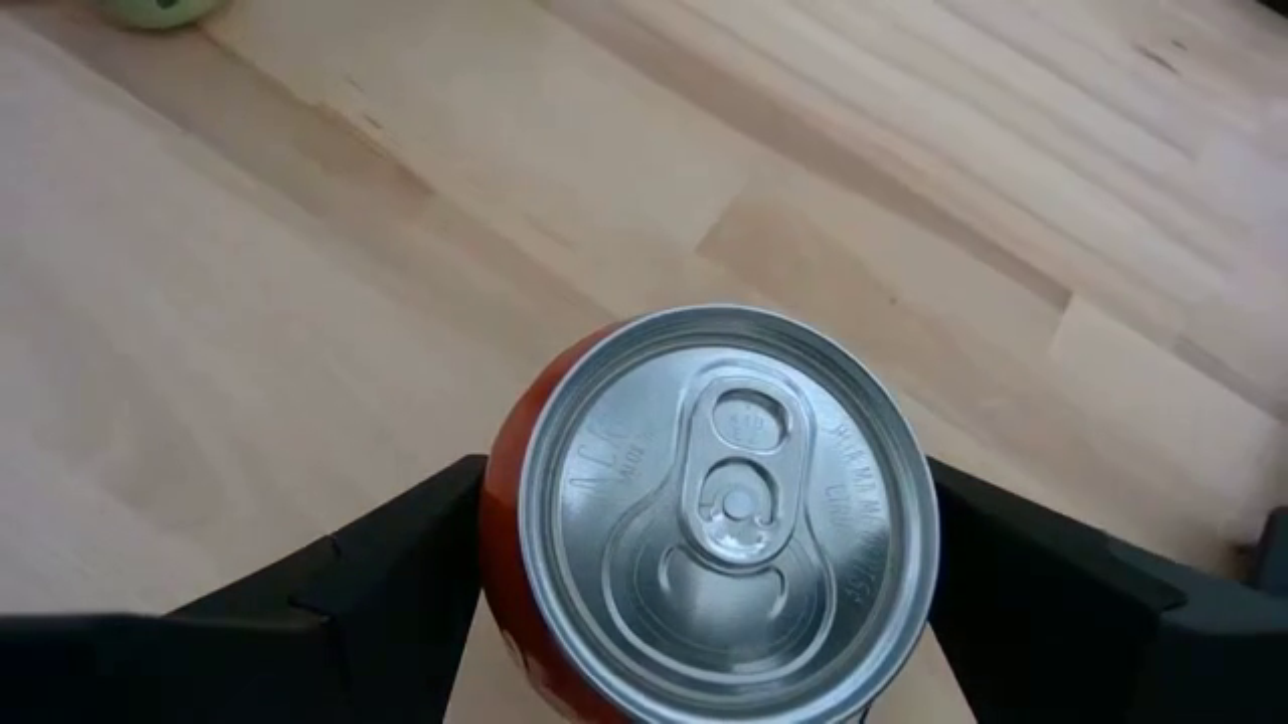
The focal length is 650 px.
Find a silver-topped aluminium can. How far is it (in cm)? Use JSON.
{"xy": [731, 521], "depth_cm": 7.9}
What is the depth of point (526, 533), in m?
0.076
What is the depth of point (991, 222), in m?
0.304
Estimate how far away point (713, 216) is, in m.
0.291
